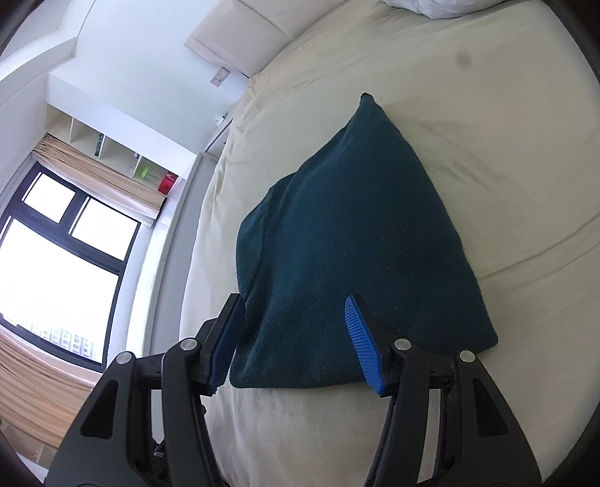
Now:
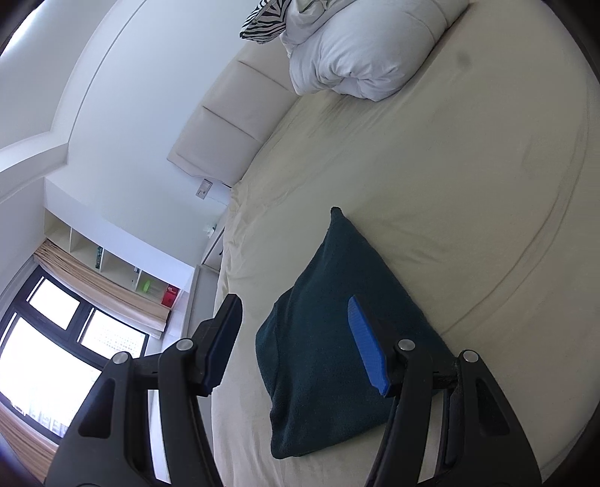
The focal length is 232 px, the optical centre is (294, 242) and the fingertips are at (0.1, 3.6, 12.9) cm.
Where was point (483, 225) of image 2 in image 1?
[544, 170]
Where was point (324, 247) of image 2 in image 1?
[346, 131]
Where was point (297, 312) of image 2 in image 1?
[296, 200]
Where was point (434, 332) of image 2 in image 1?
[471, 272]
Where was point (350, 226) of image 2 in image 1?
[382, 115]
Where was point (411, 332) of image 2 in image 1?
[439, 259]
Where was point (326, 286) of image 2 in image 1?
[340, 175]
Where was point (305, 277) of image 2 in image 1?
[314, 161]
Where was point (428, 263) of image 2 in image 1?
[473, 186]
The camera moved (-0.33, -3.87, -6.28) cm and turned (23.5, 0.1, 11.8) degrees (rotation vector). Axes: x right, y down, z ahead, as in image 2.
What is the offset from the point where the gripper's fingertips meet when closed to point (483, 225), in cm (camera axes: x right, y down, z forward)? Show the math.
In image 1: (544, 170)
Lens distortion: too large to triangulate
Depth: about 17.9 cm
Right of the camera: about 19.5 cm
Down from the camera: about -1.7 cm
From the fingertips = (right, down, depth) - fingertips = (19.5, -1.7, 17.9) - (0.1, 3.6, 12.9) = (19.4, -5.3, 5.0) cm
Between the fingers? no
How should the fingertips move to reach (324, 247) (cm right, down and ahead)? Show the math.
In image 1: (346, 131)
Lens distortion: too large to triangulate
Depth: about 37.9 cm
Right of the camera = (x - centre x) * depth / focal length = (324 - 294) * 37.9 / 232 = 4.9 cm
Down from the camera = (y - centre y) * depth / focal length = (247 - 242) * 37.9 / 232 = 0.8 cm
From the fingertips = (right, down, depth) - fingertips = (4.9, 0.8, 37.9) - (0.1, 3.6, 12.9) = (4.8, -2.8, 25.0) cm
Between the fingers? no
